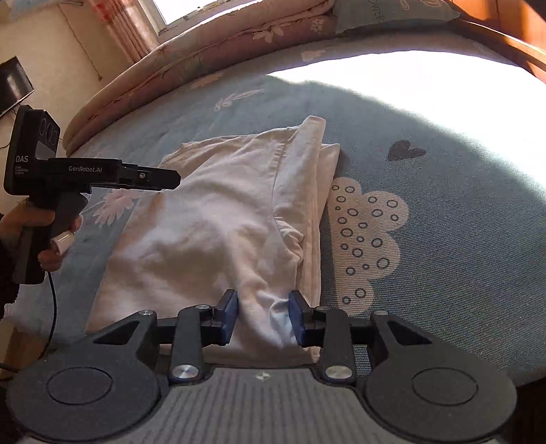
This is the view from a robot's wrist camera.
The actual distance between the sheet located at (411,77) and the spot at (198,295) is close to 433 millimetres.
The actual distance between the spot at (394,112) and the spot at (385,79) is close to 127 millimetres.
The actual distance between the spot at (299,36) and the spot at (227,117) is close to 570 millimetres.
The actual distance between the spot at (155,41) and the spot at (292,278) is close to 2787 millimetres.
